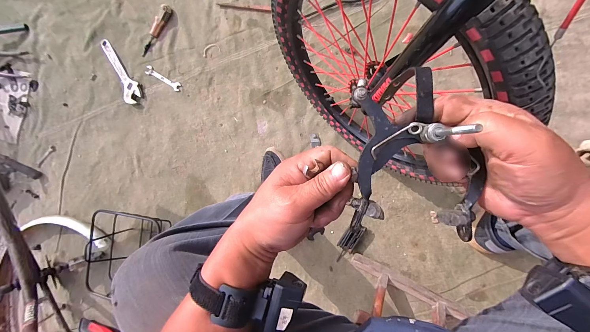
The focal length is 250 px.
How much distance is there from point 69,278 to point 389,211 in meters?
1.10

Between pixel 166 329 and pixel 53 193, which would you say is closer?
pixel 166 329

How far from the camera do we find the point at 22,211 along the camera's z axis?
90.4cm

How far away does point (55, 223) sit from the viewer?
2.692 feet

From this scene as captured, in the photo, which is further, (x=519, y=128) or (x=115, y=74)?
(x=115, y=74)

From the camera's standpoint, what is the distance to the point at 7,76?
0.89 m

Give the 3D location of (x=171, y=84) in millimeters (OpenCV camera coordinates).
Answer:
(-401, -265, 823)

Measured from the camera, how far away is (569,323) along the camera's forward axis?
175 millimetres

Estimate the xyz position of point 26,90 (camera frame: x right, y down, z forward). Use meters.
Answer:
(-0.954, -0.269, 0.896)

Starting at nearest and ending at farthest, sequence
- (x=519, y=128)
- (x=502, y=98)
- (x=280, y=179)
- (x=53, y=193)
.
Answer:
(x=519, y=128), (x=280, y=179), (x=502, y=98), (x=53, y=193)

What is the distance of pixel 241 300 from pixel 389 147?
196 millimetres

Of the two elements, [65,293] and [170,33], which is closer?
[170,33]

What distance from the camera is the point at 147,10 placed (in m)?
0.84

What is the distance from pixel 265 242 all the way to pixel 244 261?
31mm

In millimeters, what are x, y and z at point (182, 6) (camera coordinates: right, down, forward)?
(-364, -514, 817)

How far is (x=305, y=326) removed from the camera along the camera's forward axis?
339mm

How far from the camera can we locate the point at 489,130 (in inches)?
6.83

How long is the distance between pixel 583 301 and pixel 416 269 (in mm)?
546

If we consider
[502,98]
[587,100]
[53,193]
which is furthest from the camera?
[53,193]

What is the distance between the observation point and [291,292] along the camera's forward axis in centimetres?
25.4

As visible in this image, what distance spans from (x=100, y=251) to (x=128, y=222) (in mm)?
144

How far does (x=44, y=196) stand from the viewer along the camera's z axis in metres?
0.90

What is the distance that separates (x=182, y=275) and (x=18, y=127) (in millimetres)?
1069
